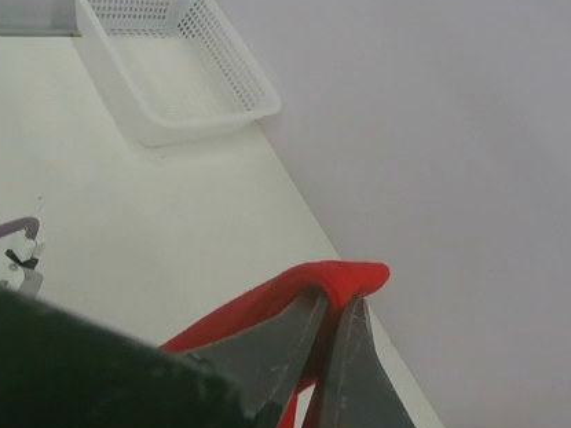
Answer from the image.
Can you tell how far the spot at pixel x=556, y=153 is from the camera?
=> 52.9 centimeters
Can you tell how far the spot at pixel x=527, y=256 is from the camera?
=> 57.6 centimeters
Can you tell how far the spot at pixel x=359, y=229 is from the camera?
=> 72.3 centimeters
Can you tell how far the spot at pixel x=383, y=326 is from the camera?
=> 73.9 centimeters
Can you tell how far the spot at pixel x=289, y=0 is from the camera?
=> 71.2 centimeters
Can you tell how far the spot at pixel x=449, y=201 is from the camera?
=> 62.3 centimeters
